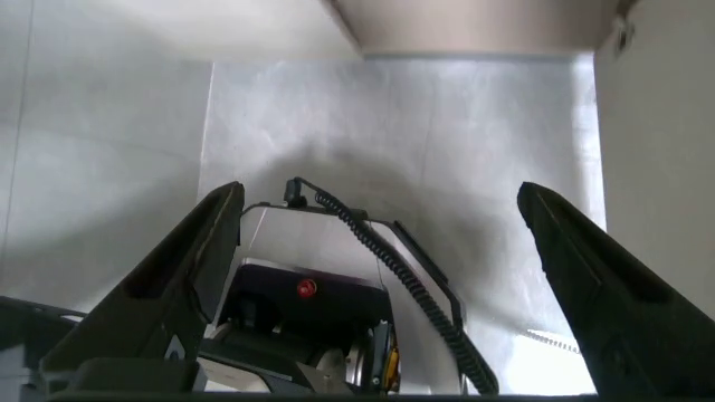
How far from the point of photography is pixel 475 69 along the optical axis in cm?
74.1

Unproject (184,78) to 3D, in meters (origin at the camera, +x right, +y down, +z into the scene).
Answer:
(-0.396, -0.275, 0.830)

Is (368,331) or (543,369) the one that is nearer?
(368,331)

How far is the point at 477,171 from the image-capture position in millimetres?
735

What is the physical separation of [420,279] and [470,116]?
38.7 centimetres

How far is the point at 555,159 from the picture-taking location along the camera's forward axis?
69.5 cm

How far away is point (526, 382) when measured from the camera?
71.1cm

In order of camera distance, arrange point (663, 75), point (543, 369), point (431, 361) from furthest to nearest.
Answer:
point (543, 369)
point (431, 361)
point (663, 75)

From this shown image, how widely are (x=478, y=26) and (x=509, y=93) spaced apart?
159 millimetres

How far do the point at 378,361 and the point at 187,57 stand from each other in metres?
0.73

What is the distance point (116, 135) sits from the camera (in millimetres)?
698

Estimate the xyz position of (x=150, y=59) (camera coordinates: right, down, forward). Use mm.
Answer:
(-422, -283, 735)

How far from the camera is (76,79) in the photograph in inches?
24.11

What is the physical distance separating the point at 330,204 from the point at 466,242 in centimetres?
32.5

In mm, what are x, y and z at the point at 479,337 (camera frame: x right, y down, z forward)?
(244, 279, 733)

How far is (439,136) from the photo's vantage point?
2.485 feet

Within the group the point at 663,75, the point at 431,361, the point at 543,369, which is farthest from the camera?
the point at 543,369

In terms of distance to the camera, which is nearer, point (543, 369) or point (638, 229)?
point (638, 229)

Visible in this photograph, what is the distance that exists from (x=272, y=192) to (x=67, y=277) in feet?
1.37

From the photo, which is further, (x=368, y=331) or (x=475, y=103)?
(x=475, y=103)

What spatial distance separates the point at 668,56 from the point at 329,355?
524 millimetres

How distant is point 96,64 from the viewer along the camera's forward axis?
0.64m

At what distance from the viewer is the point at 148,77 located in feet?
2.42
